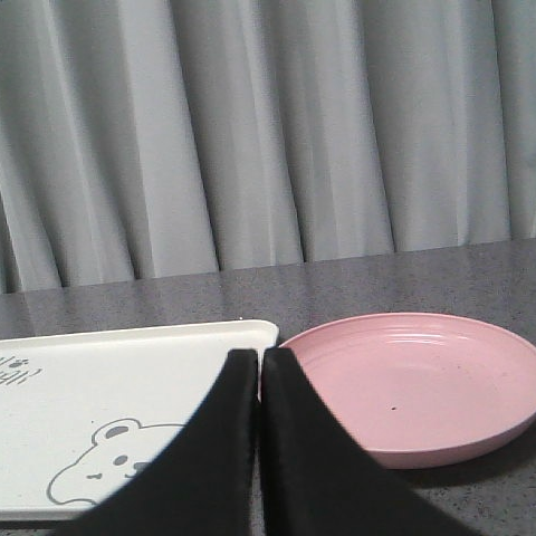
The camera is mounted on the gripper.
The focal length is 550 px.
Prompt: Compute the distance between the fingertips and the tray at (27, 429).
Response: The tray at (27, 429) is 372mm away.

Prompt: From the fingertips, how far forward (along the gripper axis) is the bear drawing?
Response: Roughly 209mm.

Prompt: How far does the bear drawing sit to either side of the jaws?
Response: Approximately 91mm left.

Prompt: in the cam frame, jaws up or down toward the pink plate
Response: It's down.

Prompt: Along the approach axis, how far is the pink plate ahead of the jaws?
Response: Still 228mm.

Prompt: With respect to the gripper, is the pink plate located on the left or on the right?
Response: Should be right.

